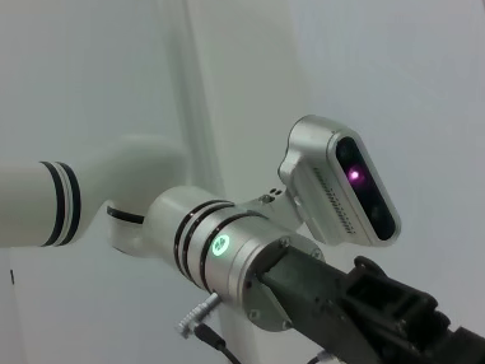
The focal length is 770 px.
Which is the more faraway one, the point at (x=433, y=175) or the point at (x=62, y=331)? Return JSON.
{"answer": "point at (x=62, y=331)"}
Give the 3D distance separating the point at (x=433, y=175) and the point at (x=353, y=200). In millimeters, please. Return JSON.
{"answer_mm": 374}
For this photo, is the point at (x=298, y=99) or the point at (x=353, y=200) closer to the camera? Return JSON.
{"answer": "point at (x=353, y=200)"}
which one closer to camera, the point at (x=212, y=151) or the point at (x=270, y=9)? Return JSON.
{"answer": "point at (x=270, y=9)"}
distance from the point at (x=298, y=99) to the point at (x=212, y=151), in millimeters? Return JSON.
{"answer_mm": 318}
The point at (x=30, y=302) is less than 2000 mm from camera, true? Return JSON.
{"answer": true}
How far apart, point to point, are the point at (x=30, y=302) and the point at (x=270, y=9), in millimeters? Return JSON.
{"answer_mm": 664}
